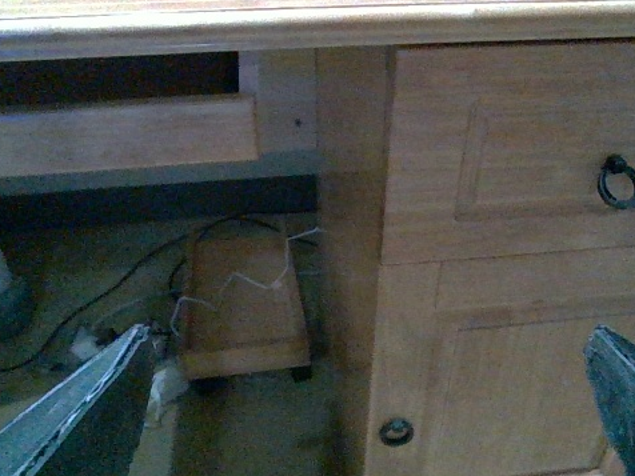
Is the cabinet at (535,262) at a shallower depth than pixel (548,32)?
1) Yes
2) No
2)
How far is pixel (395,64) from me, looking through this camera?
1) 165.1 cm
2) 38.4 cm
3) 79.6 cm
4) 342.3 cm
2)
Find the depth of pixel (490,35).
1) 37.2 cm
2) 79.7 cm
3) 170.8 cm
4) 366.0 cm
1)
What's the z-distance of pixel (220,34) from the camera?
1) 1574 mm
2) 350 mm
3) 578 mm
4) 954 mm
2)
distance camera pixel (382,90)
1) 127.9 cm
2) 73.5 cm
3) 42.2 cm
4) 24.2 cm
3)
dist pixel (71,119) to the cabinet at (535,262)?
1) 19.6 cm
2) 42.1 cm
2)
